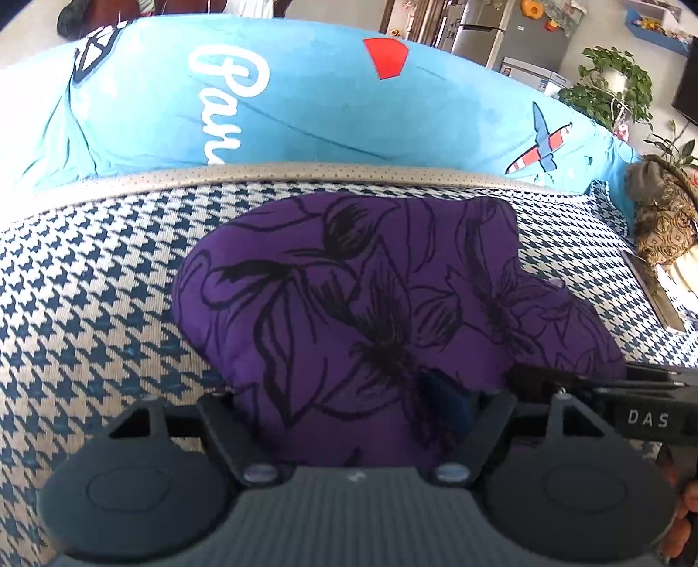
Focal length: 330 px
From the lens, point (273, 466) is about 0.063 m away.
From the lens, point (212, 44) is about 0.232 m away.
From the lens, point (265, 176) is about 0.323 m away.
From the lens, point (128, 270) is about 0.203 m away.
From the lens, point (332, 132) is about 0.332 m away.
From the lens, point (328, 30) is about 0.265 m away.
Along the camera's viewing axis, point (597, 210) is 0.538 m out.
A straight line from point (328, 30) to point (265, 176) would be 0.188 m long.
